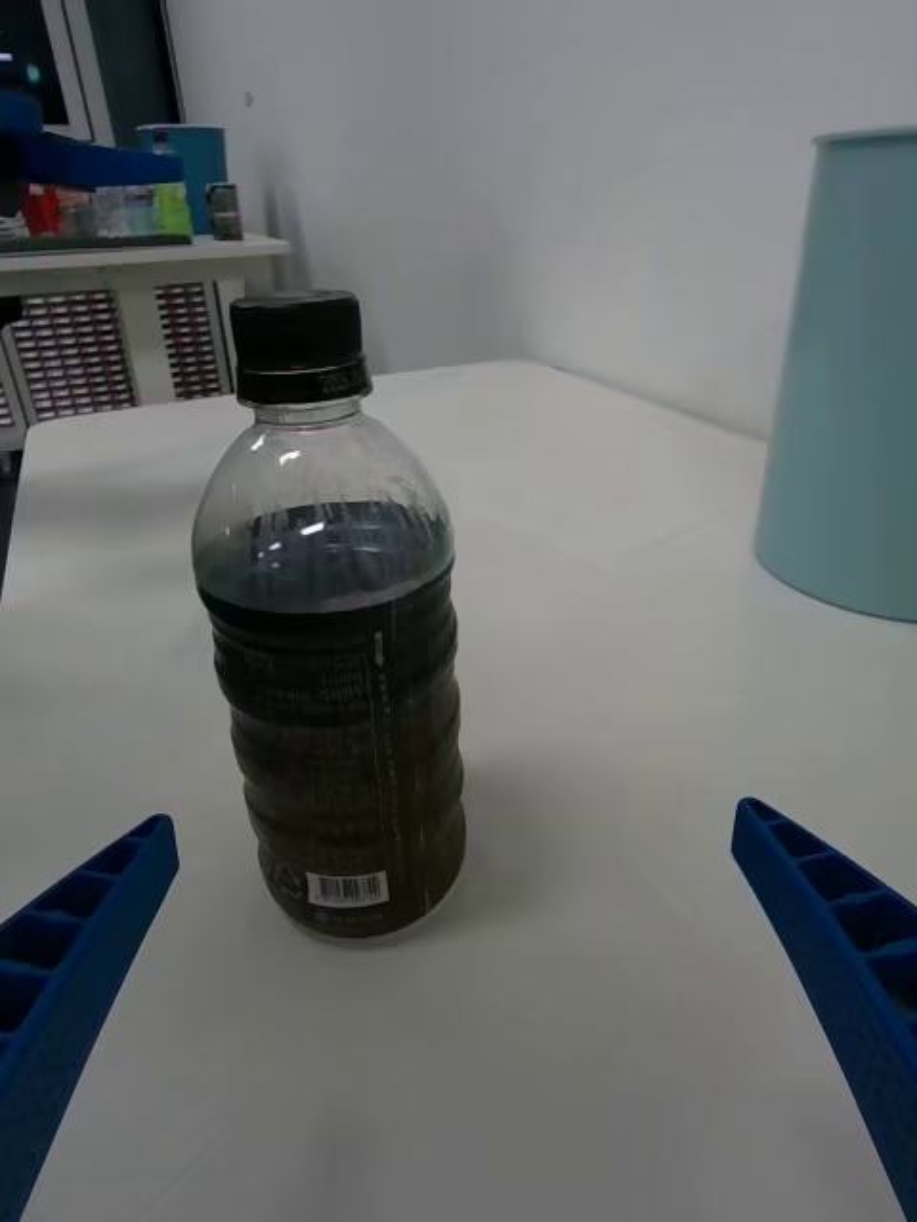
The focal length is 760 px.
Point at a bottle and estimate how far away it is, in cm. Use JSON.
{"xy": [323, 569], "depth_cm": 17.1}
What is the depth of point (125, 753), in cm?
31.4
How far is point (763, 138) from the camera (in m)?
0.584
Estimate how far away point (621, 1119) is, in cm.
18.5
